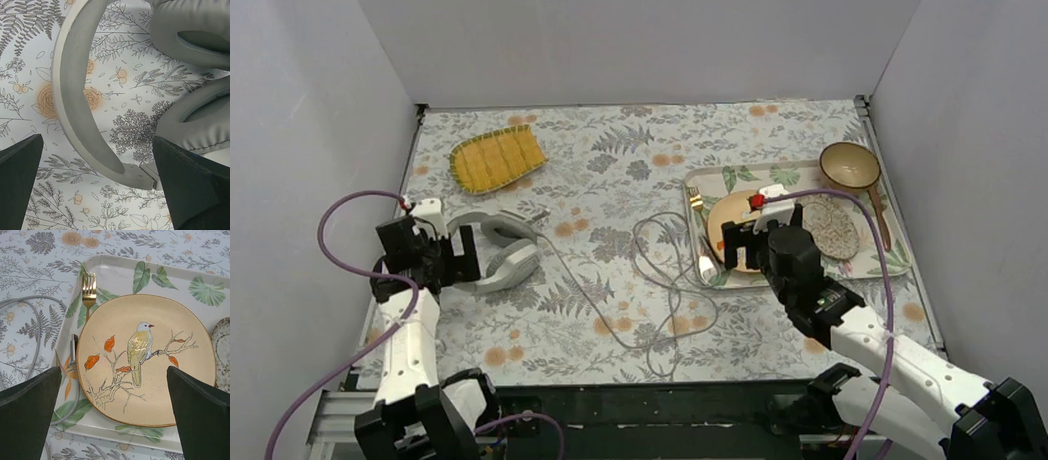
Prompt: Depth reading at pixel (17, 216)? Use cm.
Response: 10.1 cm

Prompt: Is pixel (195, 112) nearer the camera than pixel (218, 39) is?
Response: No

Prompt: Given pixel (188, 26) and pixel (101, 55), return the one closer to the camera.
Response: Pixel (188, 26)

